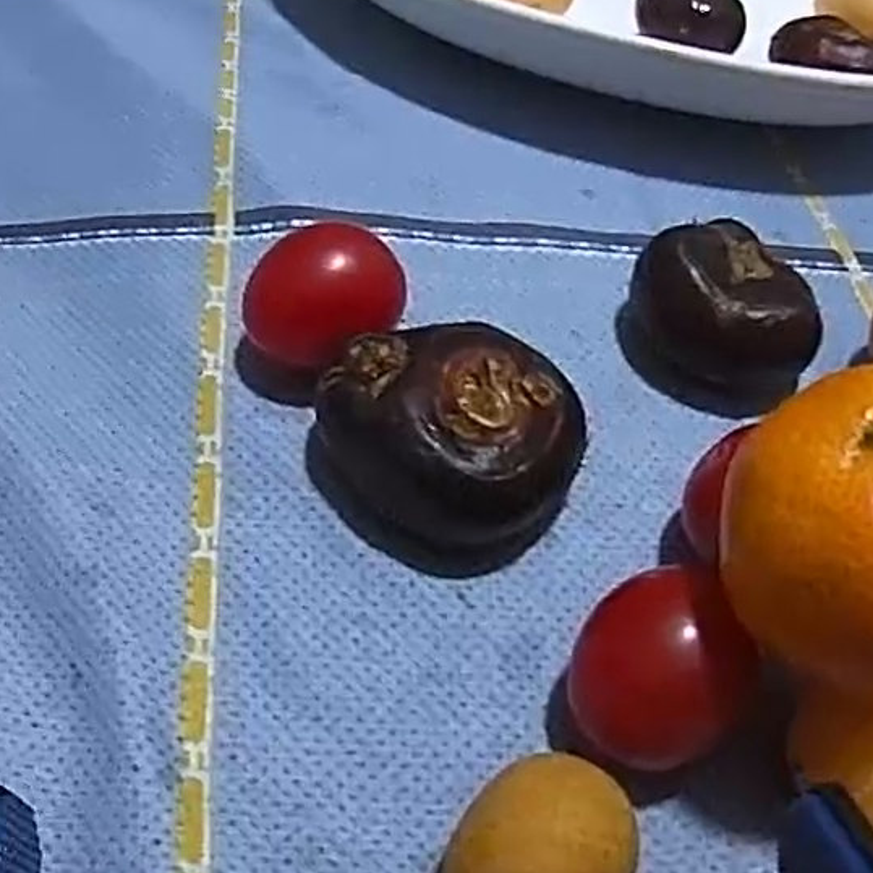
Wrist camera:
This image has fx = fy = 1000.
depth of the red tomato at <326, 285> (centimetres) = 18.0
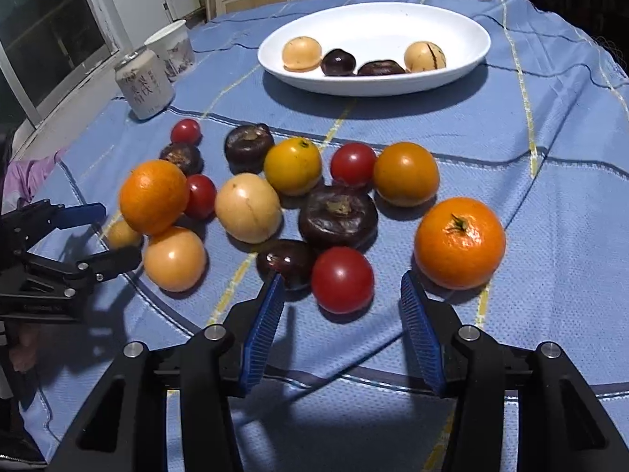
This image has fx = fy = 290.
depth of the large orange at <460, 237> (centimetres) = 11.6
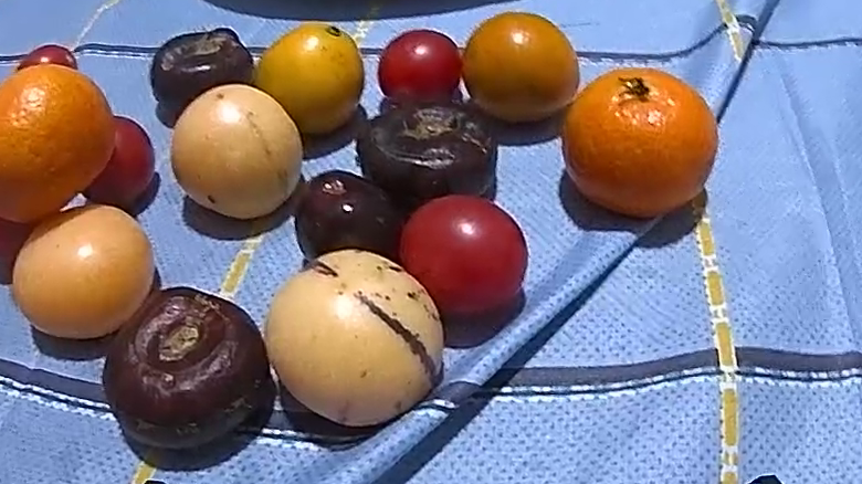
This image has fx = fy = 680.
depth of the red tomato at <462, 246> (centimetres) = 16.0
